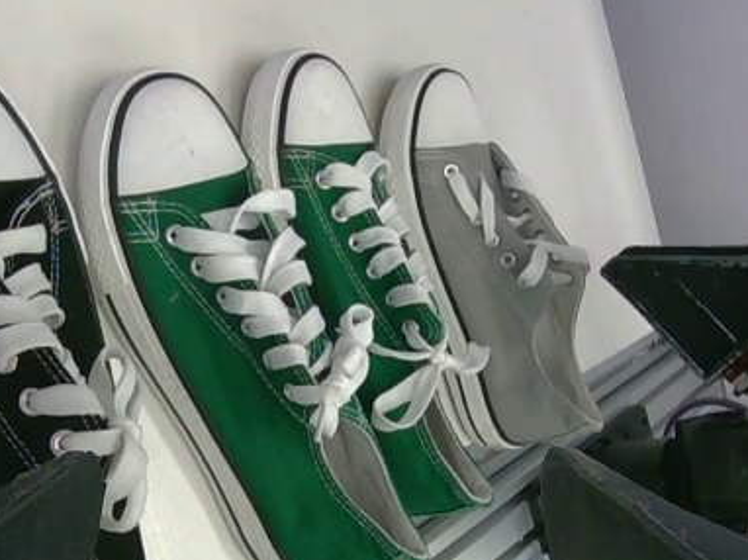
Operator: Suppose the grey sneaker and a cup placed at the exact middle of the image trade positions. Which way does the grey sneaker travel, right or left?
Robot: left
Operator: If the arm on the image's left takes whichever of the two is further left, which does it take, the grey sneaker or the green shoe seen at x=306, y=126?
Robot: the green shoe
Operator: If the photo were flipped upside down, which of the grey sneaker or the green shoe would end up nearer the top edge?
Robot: the grey sneaker
